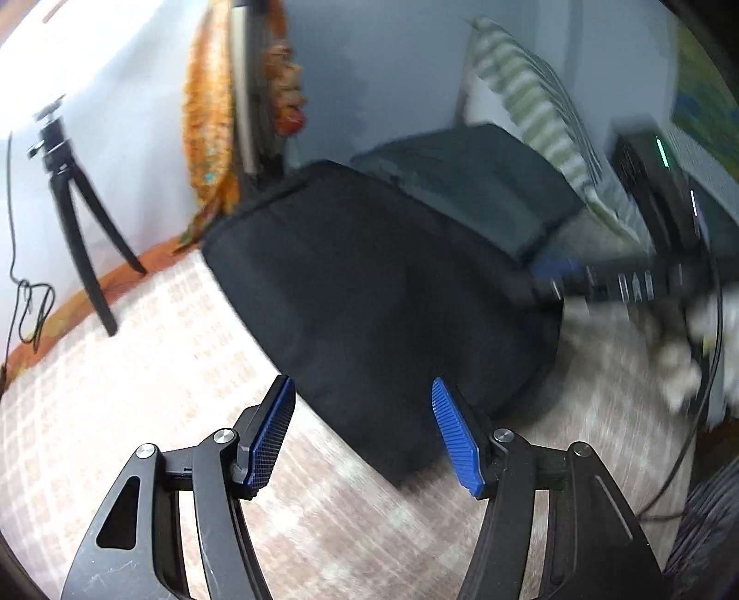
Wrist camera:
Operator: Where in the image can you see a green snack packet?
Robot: Not in this picture.
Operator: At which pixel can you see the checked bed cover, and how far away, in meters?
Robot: (139, 369), 0.16 m
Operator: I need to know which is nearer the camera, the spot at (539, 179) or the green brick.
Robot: No green brick visible.
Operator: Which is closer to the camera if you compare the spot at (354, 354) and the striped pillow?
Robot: The spot at (354, 354).
